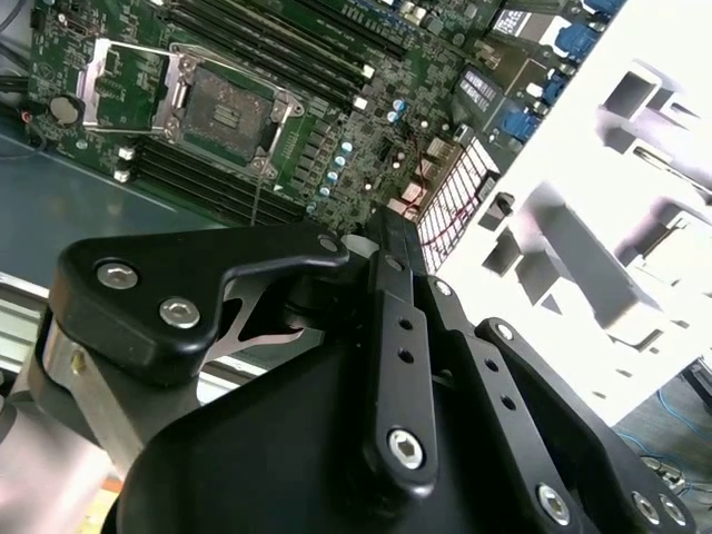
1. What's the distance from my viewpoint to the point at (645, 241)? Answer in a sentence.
From the lens, the point at (645, 241) is about 39.0 cm away.
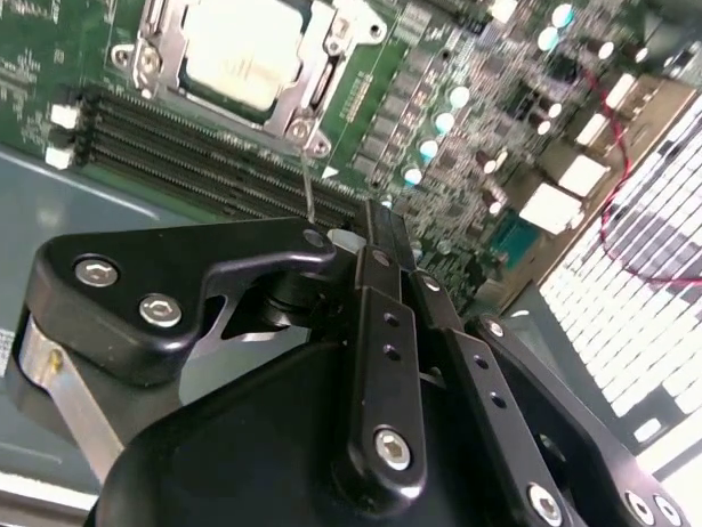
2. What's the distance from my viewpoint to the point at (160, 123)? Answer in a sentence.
From the lens, the point at (160, 123) is about 20.5 cm away.
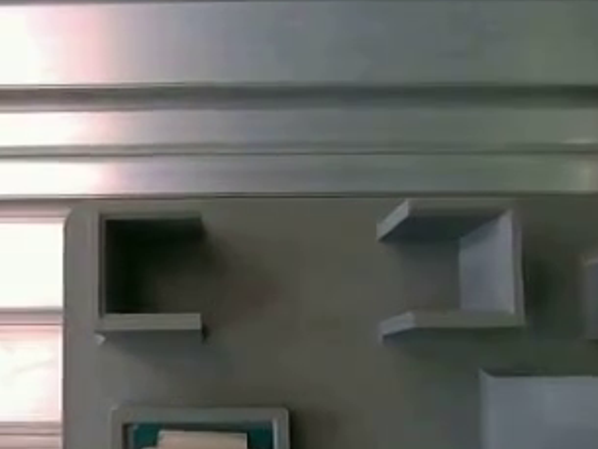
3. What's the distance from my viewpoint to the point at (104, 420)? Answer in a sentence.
From the lens, the point at (104, 420) is about 25.0 cm away.
